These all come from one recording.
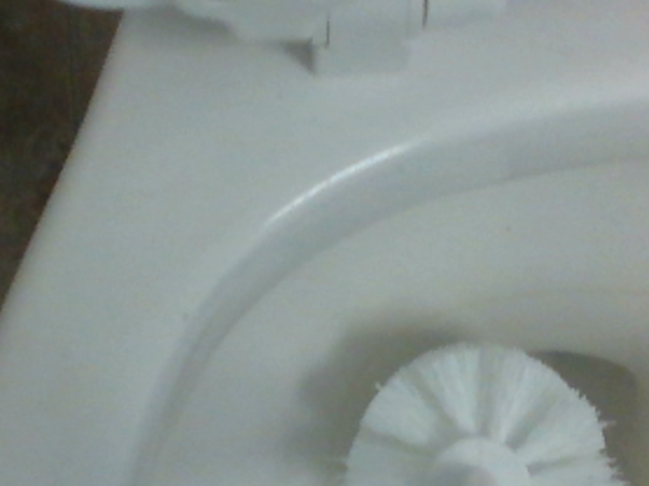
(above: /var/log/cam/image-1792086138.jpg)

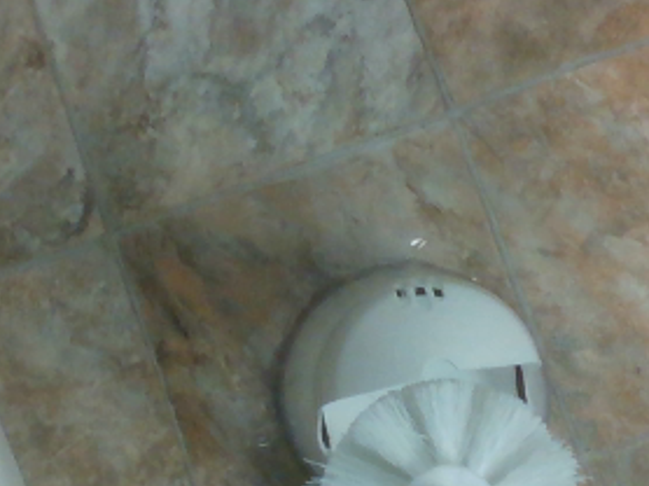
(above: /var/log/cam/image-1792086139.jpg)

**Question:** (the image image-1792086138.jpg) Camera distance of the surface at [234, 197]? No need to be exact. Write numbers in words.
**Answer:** Twelve inches

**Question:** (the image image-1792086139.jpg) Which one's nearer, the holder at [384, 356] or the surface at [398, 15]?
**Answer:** The holder at [384, 356]

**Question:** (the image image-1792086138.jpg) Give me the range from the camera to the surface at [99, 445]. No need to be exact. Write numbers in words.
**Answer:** Eleven inches

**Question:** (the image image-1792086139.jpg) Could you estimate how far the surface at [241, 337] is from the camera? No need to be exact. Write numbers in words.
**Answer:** Thirty inches

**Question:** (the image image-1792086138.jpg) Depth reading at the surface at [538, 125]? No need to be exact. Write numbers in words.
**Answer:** Twelve inches

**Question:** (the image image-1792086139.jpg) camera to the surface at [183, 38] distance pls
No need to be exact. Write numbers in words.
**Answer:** Thirty-one inches

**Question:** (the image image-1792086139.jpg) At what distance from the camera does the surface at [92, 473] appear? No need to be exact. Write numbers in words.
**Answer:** Twenty-nine inches

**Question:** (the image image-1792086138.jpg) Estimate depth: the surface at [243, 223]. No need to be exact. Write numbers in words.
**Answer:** Twelve inches

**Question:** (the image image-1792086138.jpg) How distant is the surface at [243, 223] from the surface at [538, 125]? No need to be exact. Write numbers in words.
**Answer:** Three inches

